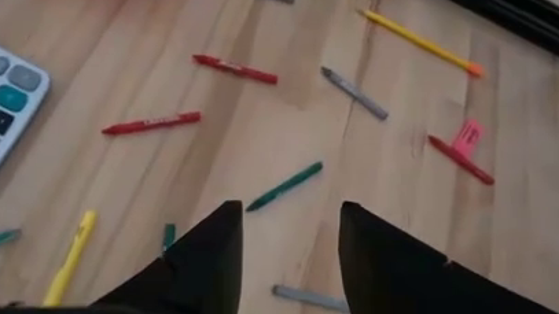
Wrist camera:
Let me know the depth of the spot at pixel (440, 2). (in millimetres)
602mm
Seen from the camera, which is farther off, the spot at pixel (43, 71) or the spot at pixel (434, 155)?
The spot at pixel (434, 155)
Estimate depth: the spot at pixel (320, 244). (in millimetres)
405mm
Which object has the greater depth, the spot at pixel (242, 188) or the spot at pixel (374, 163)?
The spot at pixel (374, 163)
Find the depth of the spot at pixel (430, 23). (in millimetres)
578mm
